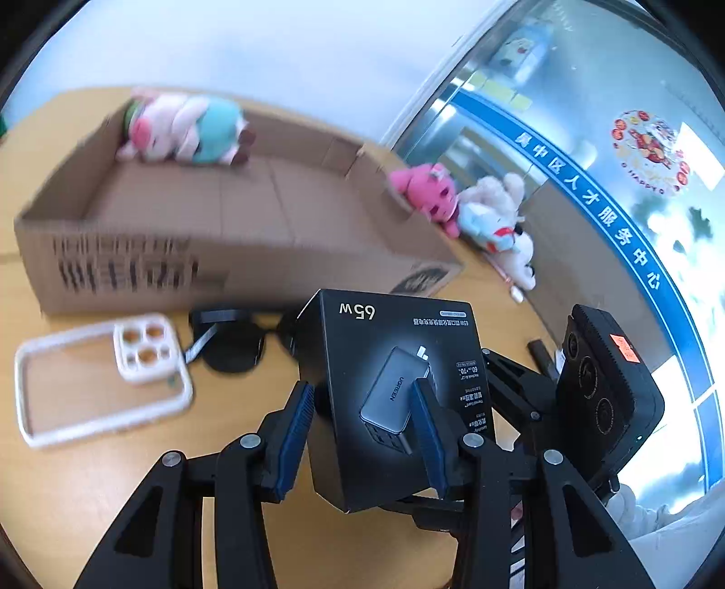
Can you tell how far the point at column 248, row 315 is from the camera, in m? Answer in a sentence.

It's 0.220 m away.

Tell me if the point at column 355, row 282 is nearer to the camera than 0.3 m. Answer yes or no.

yes

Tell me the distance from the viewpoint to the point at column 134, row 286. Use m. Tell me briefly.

Somewhere near 0.142 m.

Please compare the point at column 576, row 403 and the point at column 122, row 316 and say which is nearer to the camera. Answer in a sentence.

That would be the point at column 576, row 403.

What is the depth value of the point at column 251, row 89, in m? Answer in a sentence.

The camera is 0.644 m from the point at column 251, row 89.

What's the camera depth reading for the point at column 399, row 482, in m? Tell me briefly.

Close to 0.106 m.

